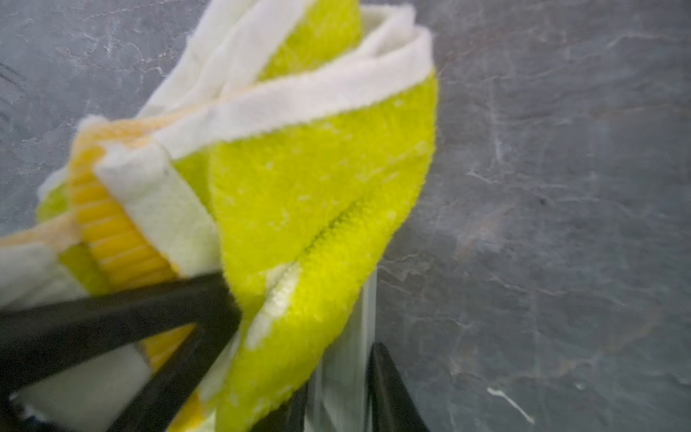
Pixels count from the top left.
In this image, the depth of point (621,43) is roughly 3.1 in.
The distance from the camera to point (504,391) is 3.3 in.
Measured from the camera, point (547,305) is 3.2 in away.
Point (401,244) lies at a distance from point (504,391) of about 2.3 in.
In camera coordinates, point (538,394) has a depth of 3.2 in.
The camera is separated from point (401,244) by 3.8 in.
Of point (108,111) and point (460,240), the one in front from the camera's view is point (460,240).
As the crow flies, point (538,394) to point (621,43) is 4.4 in.
